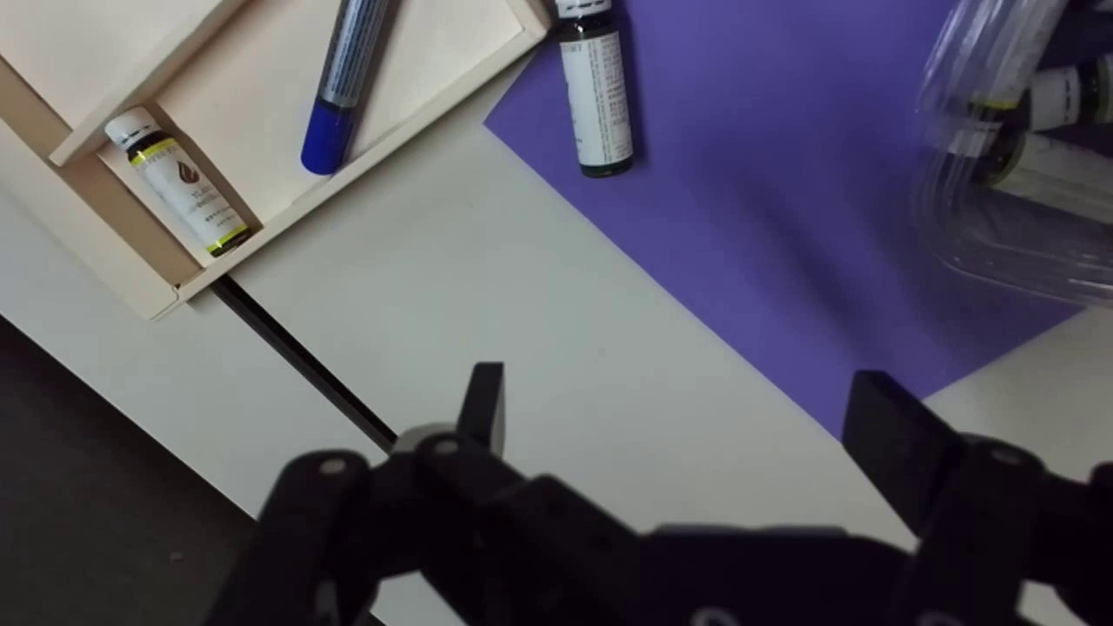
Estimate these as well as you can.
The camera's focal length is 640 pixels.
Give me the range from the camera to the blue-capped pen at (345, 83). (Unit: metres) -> 0.289 m
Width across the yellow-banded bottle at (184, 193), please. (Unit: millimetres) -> 24 mm
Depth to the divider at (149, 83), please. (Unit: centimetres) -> 31.0 cm
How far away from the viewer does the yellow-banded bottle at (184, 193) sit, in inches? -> 13.0 in
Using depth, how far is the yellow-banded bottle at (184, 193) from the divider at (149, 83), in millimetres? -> 54 mm
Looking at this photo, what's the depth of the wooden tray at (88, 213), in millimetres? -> 338 mm
